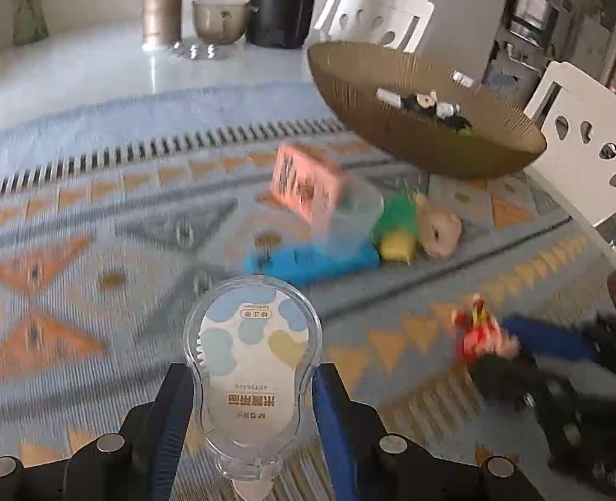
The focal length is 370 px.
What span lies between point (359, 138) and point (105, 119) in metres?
0.257

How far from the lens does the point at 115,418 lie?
0.134 m

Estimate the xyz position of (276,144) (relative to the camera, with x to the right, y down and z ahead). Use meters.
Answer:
(-0.027, -0.095, 0.322)

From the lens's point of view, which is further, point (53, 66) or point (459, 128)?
point (53, 66)

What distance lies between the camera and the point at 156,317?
0.177m

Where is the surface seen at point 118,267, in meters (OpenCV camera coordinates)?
(-0.108, 0.009, 0.193)

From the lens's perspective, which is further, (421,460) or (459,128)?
(459,128)

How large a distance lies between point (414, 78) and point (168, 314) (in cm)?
42.3

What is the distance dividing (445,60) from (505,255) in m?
1.434

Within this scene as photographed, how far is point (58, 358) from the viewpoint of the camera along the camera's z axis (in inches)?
5.74

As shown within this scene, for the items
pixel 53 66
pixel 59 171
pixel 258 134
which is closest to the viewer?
pixel 59 171

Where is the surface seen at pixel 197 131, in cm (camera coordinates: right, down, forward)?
(-9.8, -11.1, 31.7)

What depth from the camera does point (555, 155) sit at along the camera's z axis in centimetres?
64.8

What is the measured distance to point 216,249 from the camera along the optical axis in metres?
0.218

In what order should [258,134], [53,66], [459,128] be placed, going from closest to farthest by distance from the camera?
[258,134], [459,128], [53,66]

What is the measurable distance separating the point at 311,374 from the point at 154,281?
0.118m

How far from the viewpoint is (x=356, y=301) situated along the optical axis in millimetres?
212

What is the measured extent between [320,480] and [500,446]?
103 mm

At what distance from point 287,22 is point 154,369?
1.973ft

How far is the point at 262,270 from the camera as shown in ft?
0.649

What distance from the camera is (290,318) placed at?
124 millimetres

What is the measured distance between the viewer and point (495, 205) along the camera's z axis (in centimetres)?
33.1

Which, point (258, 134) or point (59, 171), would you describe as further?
point (258, 134)
